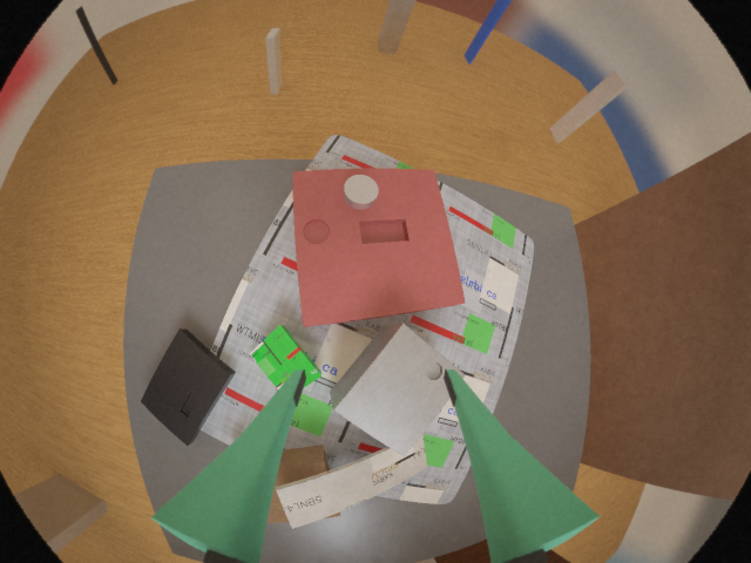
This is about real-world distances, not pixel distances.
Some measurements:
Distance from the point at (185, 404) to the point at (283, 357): 125 millimetres
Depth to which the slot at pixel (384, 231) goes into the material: 11 millimetres
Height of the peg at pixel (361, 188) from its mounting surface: 13 millimetres
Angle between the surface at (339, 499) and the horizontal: 21°
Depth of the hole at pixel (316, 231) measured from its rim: 5 millimetres
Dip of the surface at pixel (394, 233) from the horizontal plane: 0°
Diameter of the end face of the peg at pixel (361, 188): 36 millimetres
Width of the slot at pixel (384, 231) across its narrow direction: 25 millimetres
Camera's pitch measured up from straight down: 17°
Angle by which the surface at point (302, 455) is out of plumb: 0°
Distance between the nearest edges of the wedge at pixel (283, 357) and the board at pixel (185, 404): 25 millimetres
